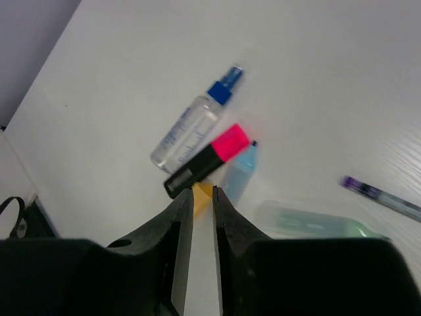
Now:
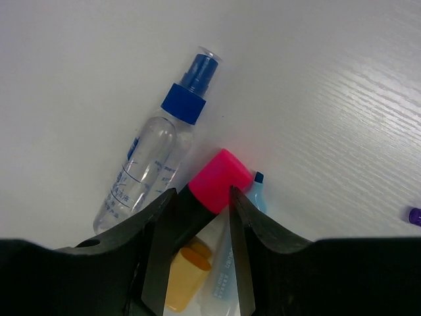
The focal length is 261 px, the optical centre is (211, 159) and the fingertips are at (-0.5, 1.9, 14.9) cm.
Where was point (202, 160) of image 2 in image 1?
[223, 128]
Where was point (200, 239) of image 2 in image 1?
[210, 179]
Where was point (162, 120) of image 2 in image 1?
[205, 99]
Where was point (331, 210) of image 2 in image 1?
[295, 172]
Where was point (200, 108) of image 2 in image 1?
[228, 97]
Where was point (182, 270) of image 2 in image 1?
[199, 195]
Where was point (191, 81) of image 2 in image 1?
[224, 81]
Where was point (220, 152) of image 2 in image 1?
[233, 125]
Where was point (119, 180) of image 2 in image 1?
[172, 131]
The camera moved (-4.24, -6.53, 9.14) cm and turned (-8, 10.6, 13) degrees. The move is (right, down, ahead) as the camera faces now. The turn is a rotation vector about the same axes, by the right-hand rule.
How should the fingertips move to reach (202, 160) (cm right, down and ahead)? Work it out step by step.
Same point in image 1: (223, 128)
Lens distortion: small
Without the rotation = (223, 128) rotated by (8, -10.6, -13) degrees = (163, 93)
Shift in y = 93 − 160 = -67 px
Pixels from centre = 93 − 159 = -66 px
Depth = (focal length × move down − pixels from centre × move ahead) ÷ shift = (261 × (-6.53) − (-66) × 9.14) ÷ (-67) = (-1704.33 − (-603.24)) ÷ (-67) = -1101.09 ÷ (-67) = 16.4 cm
Right of the camera = (x − centre x) × depth ÷ focal length = (202 − 211) × 16.4 ÷ 261 = -0.6 cm
Down from the camera = (y − centre y) × depth ÷ focal length = (160 − 159) × 16.4 ÷ 261 = 0.1 cm
From the fingertips = (right, down, depth) − fingertips = (-0.6, 0.1, 16.4) − (-0.5, 1.9, 14.9) = (-0.1, -1.8, 1.5) cm
Is that point where the fingertips would close? no
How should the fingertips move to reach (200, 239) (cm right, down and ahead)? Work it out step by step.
Same point in image 1: (210, 179)
Lens distortion: small
Without the rotation = (210, 179) rotated by (8, -10.6, -13) degrees = (162, 148)
Shift in y = 148 − 239 = -91 px
Pixels from centre = 148 − 159 = -11 px
Depth = (focal length × move down − pixels from centre × move ahead) ÷ shift = (261 × (-6.53) − (-11) × 9.14) ÷ (-91) = (-1704.33 − (-100.54)) ÷ (-91) = -1603.79 ÷ (-91) = 17.6 cm
Right of the camera = (x − centre x) × depth ÷ focal length = (200 − 211) × 17.6 ÷ 261 = -0.7 cm
Down from the camera = (y − centre y) × depth ÷ focal length = (239 − 159) × 17.6 ÷ 261 = 5.4 cm
From the fingertips = (right, down, depth) − fingertips = (-0.7, 5.4, 17.6) − (-0.5, 1.9, 14.9) = (-0.2, 3.5, 2.7) cm
Is that point where the fingertips would close? no
